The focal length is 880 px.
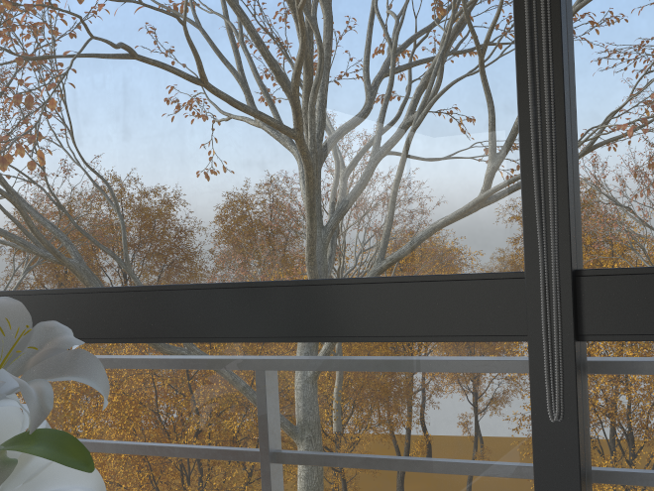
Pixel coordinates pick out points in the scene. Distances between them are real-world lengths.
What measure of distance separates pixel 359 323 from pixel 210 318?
0.26m

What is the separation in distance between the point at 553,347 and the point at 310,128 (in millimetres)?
12762

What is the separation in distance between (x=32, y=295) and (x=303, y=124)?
43.1ft

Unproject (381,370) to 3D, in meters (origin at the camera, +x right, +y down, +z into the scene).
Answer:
(0.31, 0.71, 4.95)

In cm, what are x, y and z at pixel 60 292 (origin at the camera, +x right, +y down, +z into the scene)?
(-45, 8, 154)

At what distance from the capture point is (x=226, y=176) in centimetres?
347

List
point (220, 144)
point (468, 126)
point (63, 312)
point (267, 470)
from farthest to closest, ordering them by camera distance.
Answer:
point (267, 470), point (220, 144), point (468, 126), point (63, 312)

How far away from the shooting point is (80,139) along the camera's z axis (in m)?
3.71

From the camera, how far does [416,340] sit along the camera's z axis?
1.23m

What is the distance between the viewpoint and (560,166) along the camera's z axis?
1.11m

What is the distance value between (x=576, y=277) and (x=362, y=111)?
44.8ft

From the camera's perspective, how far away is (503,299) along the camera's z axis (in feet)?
3.82

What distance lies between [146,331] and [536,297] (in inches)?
25.8

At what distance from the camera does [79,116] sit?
3.64 meters

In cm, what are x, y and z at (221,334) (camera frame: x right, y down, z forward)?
(-16, 14, 138)

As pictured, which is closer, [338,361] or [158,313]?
[158,313]

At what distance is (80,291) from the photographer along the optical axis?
1.51 metres

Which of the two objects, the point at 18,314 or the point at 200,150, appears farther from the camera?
the point at 200,150

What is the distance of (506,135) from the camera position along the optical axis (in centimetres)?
307

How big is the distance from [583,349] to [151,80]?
2.41 meters

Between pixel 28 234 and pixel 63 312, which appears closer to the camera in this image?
pixel 63 312

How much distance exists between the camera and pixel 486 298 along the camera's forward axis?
46.3 inches

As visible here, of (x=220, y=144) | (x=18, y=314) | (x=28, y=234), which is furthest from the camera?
(x=28, y=234)
